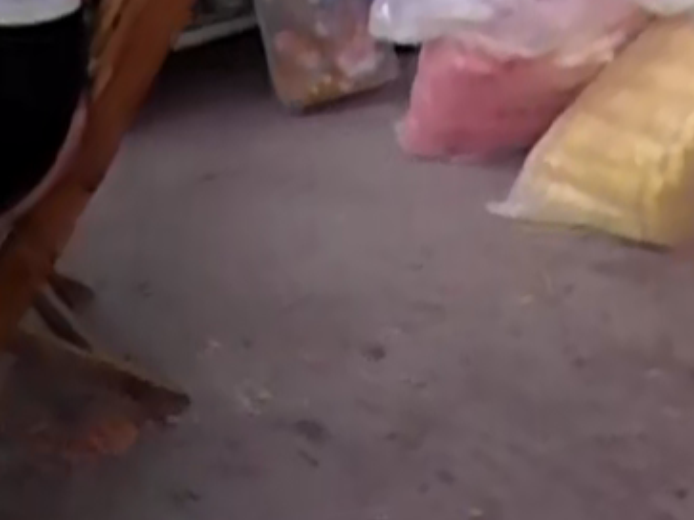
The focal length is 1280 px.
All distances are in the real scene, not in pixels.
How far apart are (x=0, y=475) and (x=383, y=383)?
39.5cm

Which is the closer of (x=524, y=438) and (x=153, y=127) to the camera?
(x=524, y=438)

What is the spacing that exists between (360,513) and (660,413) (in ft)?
1.10

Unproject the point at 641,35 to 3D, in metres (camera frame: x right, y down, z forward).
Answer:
(0.359, -0.274, 1.558)

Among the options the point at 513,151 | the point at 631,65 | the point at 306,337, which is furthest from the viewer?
the point at 513,151

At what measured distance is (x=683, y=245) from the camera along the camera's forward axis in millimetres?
1488

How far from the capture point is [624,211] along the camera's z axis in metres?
1.52

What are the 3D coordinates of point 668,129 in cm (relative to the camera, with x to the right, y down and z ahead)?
(37.7, -15.4, 149.7)

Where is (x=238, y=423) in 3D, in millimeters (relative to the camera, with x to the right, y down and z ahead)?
(-113, 170, 1339)

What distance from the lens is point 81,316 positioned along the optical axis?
1503 mm

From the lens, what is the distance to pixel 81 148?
3.522 ft

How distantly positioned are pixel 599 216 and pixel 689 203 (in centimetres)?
11.1

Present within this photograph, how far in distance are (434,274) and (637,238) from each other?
10.90 inches

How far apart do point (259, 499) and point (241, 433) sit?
0.09 m

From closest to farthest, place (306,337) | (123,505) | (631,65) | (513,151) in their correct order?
(123,505) → (306,337) → (631,65) → (513,151)

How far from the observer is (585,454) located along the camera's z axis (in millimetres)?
1304

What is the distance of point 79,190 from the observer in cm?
112.0

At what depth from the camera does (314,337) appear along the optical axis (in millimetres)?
1397

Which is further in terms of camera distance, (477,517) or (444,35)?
(444,35)

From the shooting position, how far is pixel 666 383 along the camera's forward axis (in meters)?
1.36

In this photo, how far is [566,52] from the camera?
150.6 cm

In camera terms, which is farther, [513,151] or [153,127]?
[513,151]

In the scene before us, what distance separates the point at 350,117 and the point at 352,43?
104 mm
